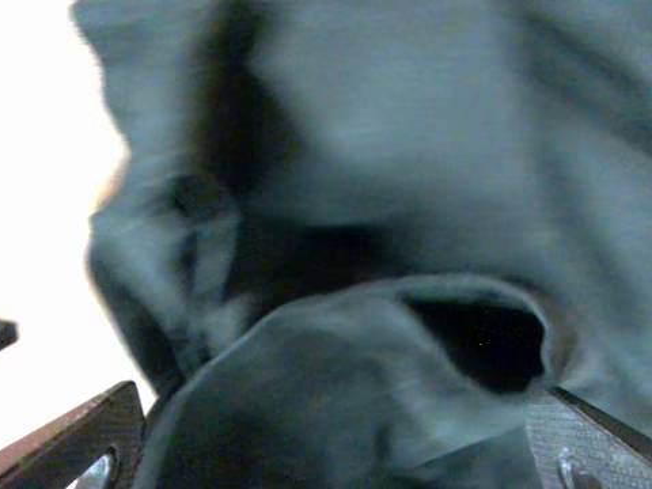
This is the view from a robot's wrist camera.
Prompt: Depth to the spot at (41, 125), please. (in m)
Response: Estimated at 0.316 meters.

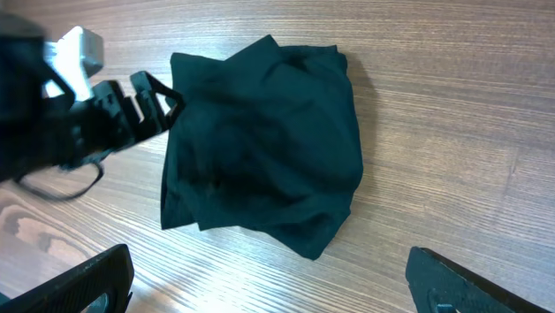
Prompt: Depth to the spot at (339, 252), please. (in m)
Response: Estimated at 0.390 meters.

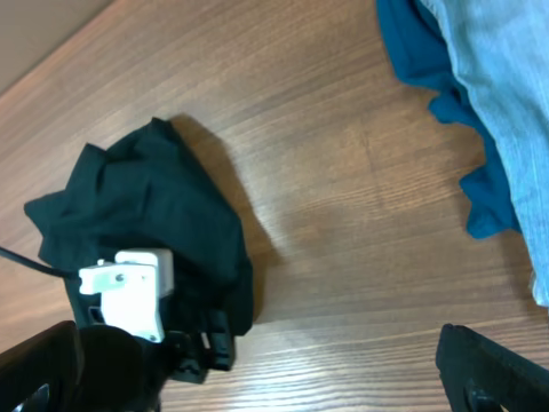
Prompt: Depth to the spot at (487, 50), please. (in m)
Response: Estimated at 0.288 meters.

